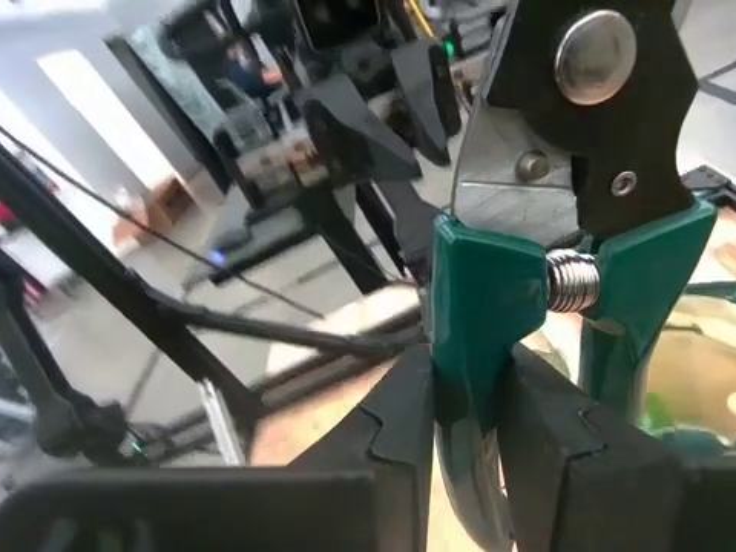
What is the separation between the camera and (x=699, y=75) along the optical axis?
102.62 inches

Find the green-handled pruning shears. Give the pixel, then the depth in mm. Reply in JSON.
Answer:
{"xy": [571, 230], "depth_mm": 83}

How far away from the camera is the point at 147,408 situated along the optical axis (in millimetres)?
2918

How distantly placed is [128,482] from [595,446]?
0.171 ft

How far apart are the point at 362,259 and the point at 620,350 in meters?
1.14

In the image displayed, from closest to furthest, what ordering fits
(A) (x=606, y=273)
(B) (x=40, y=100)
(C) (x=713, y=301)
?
1. (A) (x=606, y=273)
2. (C) (x=713, y=301)
3. (B) (x=40, y=100)

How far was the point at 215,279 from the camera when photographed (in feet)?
4.01

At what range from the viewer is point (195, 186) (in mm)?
5872

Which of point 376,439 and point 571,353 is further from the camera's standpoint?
point 571,353

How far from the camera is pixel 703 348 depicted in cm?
37.0

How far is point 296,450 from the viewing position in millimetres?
679

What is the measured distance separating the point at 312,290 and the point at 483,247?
2.90 metres

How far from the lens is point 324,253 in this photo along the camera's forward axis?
329.4 centimetres

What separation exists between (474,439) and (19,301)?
2.784 feet

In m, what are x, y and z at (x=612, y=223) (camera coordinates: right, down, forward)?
(0.043, -0.009, 0.084)

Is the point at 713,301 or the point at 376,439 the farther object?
the point at 713,301

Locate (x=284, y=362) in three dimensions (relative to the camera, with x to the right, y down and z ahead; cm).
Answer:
(-13.6, 14.3, 83.5)

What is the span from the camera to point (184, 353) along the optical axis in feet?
2.28
